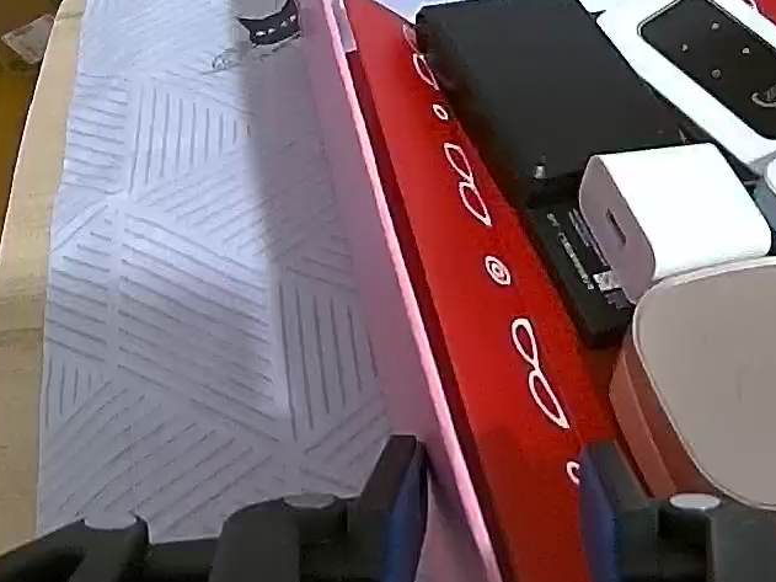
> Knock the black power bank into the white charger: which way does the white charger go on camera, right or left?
right
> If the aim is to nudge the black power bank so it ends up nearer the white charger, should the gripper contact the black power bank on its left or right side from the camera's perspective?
left
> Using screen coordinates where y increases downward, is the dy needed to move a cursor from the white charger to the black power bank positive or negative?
negative
